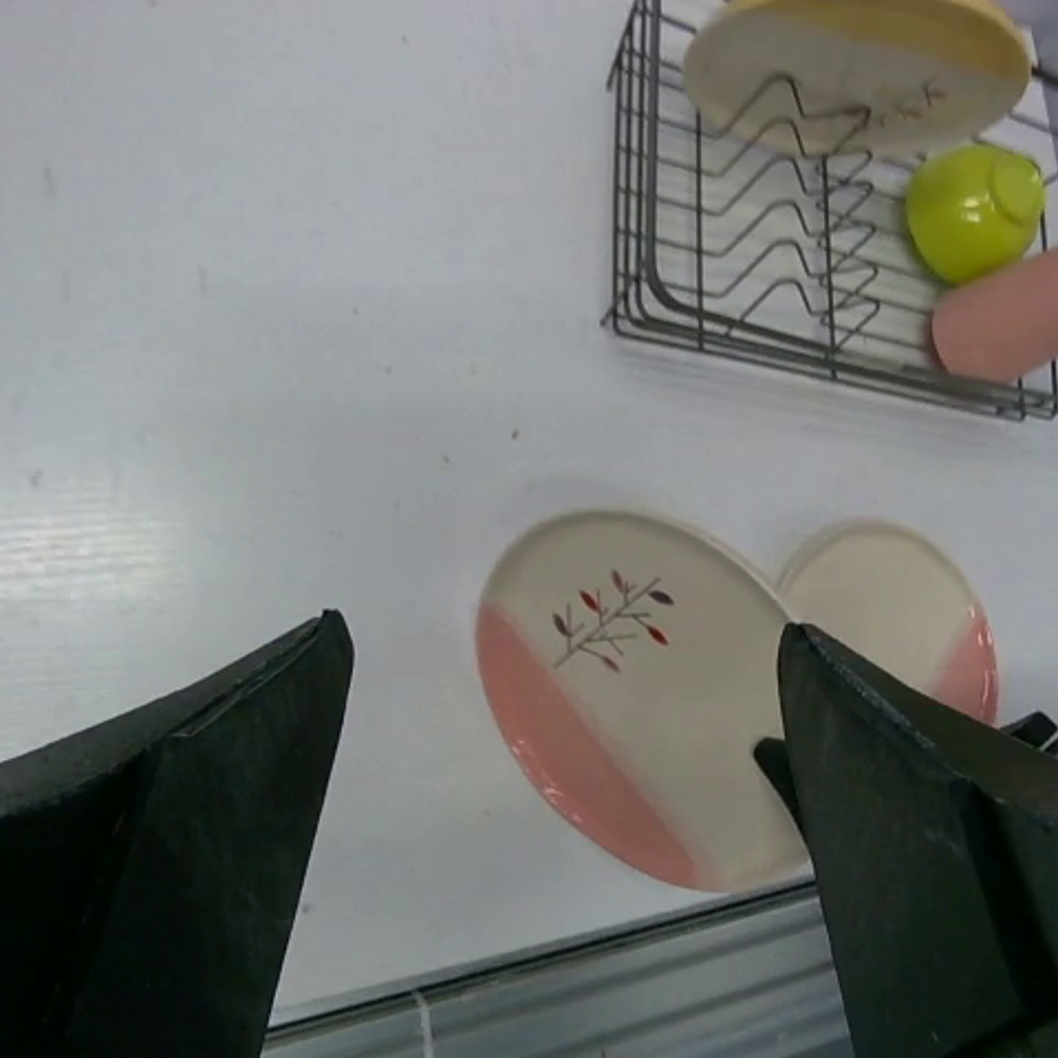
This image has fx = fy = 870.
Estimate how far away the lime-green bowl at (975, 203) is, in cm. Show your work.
Actual size ≈ 10.1 cm
Opposite edges: (911, 234), (1043, 185)
Size in pixels = √((1043 − 911)² + (234 − 185)²) = 141 px
Depth = focal length × actual size ÷ size in pixels = 870 × 10.1 ÷ 141 = 62.3 cm
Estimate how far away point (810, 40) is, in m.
0.501
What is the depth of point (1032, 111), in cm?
79.0
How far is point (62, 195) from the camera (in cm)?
44.2
